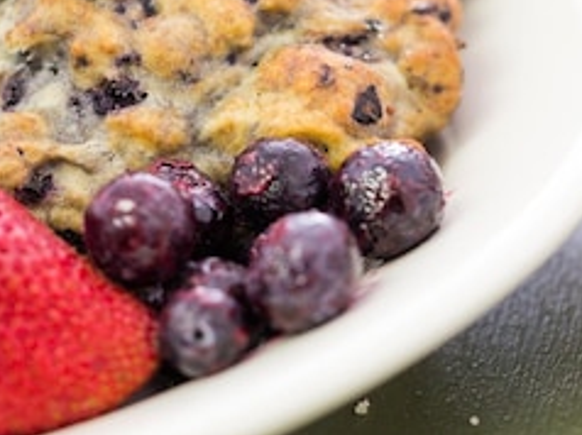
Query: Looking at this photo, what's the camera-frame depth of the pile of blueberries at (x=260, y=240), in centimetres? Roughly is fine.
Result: 30 cm
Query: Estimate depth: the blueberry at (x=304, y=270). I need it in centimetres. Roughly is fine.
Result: 29 cm
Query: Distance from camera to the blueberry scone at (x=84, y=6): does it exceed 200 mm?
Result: yes
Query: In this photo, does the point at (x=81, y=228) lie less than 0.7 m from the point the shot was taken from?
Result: yes
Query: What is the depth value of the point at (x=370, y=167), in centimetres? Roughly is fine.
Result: 31 cm
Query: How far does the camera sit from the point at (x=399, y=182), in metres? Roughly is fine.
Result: 0.31 m
